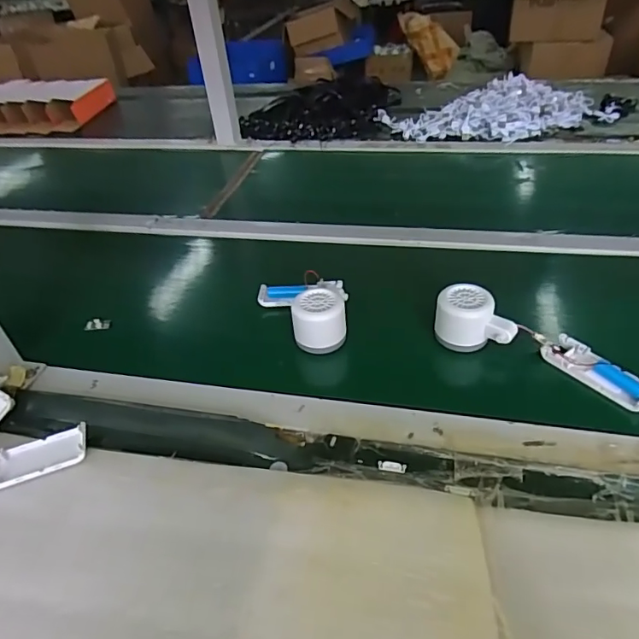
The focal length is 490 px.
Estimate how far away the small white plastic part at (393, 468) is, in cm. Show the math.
Edges: (377, 464), (406, 469)
Real size ~ 2.5 cm
Apparent size = sqrt((406 - 377)**2 + (469 - 464)**2) = 29 px
Depth = focal length * real size / apparent size = 490 * 2.5 / 29 = 42.2 cm
